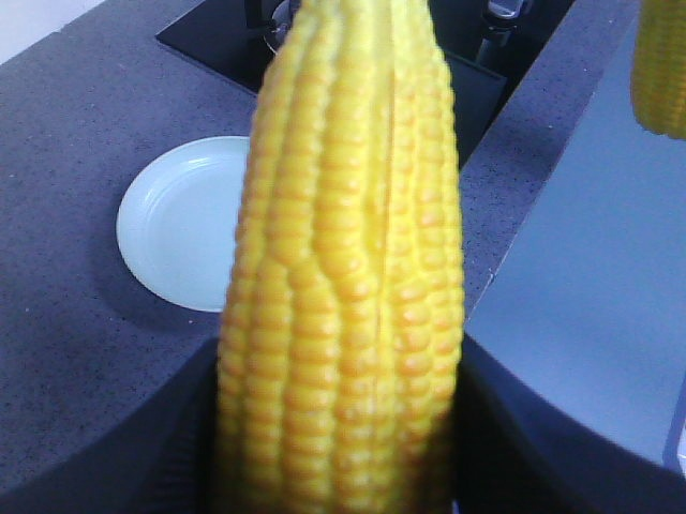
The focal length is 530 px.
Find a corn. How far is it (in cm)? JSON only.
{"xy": [344, 315], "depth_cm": 8.5}
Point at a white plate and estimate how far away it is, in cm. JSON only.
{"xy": [177, 216], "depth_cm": 51.5}
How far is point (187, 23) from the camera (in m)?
0.68
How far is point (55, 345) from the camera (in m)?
0.45
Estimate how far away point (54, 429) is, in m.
0.41
